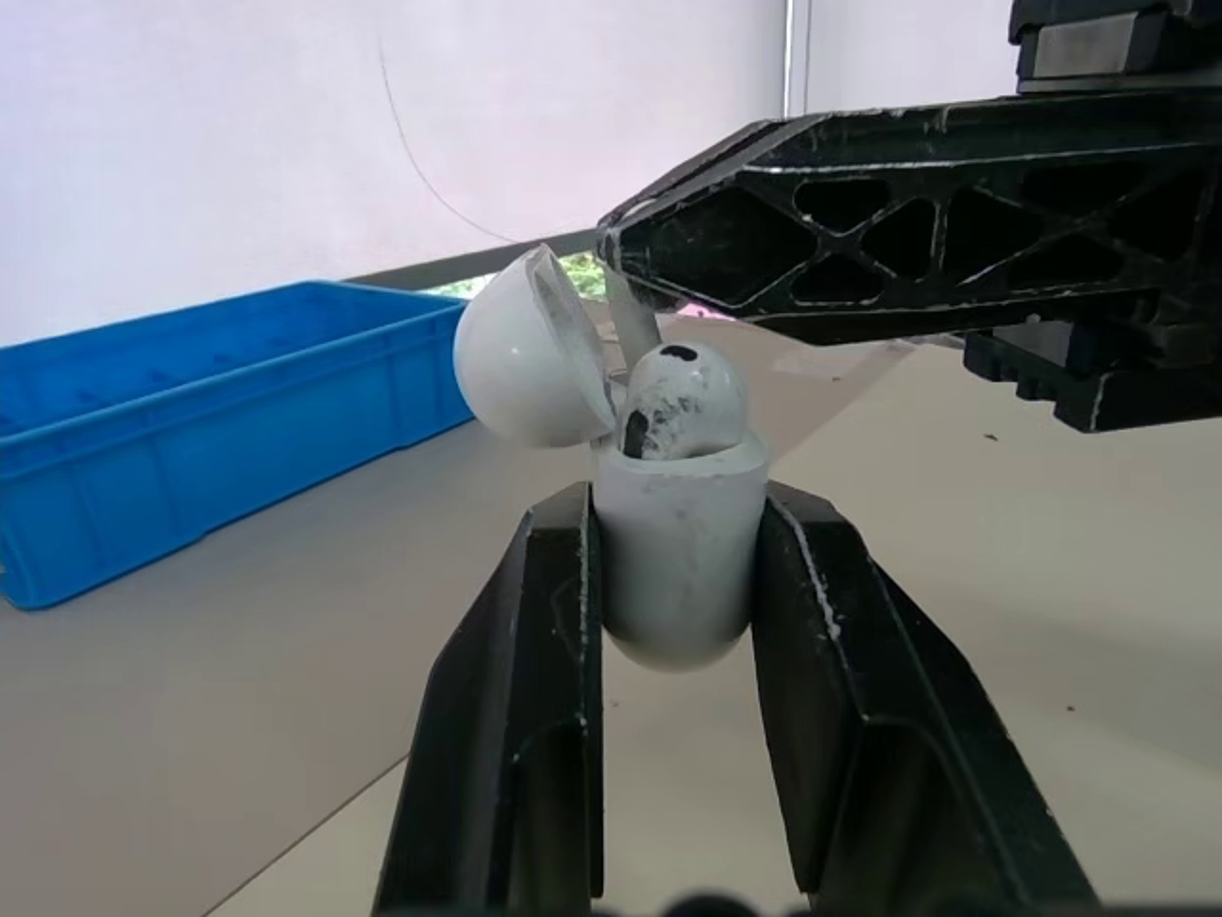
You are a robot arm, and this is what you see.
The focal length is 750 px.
Question: Judging by the image, how wide do you think the lid at pixel 531,352 is?
A) 9.5 cm B) 2.9 cm C) 5.2 cm D) 1.6 cm
Answer: D

Question: Quick one: depth of the case at pixel 678,554?
A) 7.9 cm B) 15.6 cm
Answer: A

